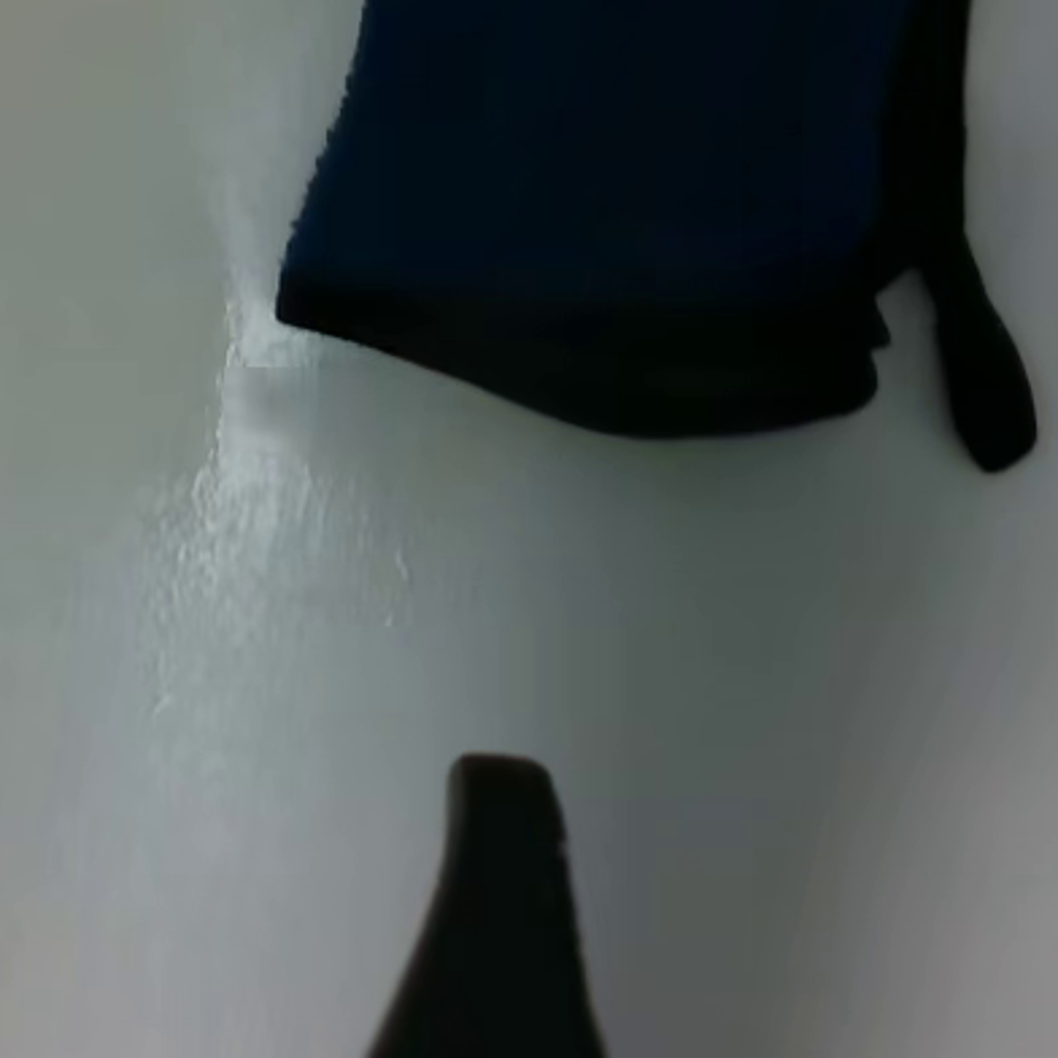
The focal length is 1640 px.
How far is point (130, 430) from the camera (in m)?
0.293
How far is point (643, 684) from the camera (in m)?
0.297
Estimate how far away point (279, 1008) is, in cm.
30.5
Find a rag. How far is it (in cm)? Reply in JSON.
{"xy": [662, 87], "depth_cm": 27.3}
